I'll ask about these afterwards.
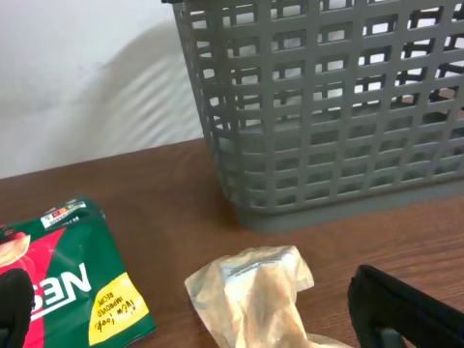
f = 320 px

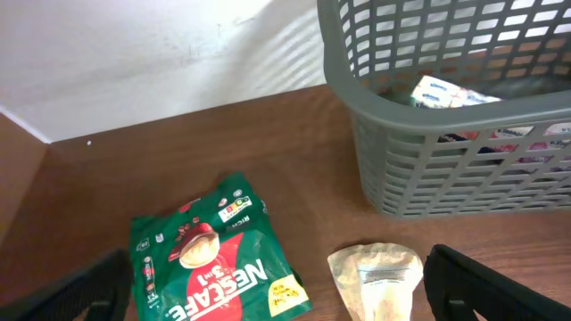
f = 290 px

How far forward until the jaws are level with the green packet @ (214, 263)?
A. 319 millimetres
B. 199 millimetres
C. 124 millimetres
B
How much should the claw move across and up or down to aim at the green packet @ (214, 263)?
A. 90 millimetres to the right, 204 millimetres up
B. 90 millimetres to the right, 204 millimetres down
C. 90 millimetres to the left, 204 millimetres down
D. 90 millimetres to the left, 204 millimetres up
C
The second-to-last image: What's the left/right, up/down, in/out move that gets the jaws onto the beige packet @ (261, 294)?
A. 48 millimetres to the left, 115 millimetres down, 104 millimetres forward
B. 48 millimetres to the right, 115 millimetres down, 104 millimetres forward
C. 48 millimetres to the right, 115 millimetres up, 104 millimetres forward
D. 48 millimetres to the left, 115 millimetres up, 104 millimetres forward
B
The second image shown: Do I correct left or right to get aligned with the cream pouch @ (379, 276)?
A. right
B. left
A
